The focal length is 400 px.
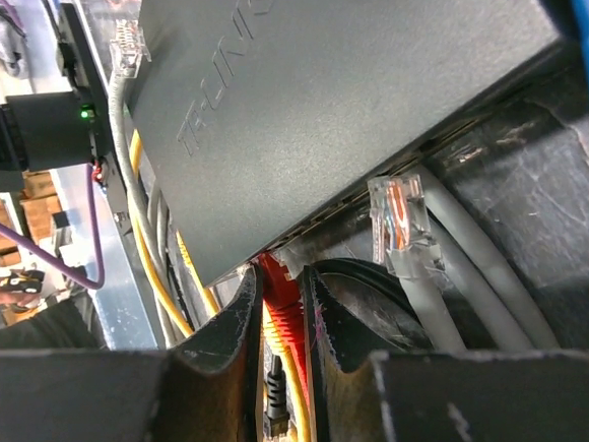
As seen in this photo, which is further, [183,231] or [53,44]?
[53,44]

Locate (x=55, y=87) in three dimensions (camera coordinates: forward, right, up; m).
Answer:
(0.507, -0.309, 0.172)

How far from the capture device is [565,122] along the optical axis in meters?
0.077

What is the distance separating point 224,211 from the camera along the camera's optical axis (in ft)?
0.449

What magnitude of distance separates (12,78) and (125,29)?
64.5 cm

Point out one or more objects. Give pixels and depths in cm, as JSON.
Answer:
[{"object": "red plug", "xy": [280, 302], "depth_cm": 13.3}]

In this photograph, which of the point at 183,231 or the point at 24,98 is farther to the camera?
the point at 24,98

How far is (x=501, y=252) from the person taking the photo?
94mm

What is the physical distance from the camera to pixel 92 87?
0.327 m

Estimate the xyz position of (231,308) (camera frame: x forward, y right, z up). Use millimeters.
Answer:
(102, -16, -22)

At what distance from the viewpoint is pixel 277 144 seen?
0.336 ft

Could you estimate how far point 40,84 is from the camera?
591mm

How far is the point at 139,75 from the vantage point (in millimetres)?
167

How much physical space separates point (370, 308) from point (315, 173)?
0.205 ft

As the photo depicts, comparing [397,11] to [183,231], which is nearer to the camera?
[397,11]

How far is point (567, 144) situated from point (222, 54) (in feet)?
0.287

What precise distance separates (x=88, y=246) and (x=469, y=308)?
2.134ft

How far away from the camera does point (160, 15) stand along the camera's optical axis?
0.138m
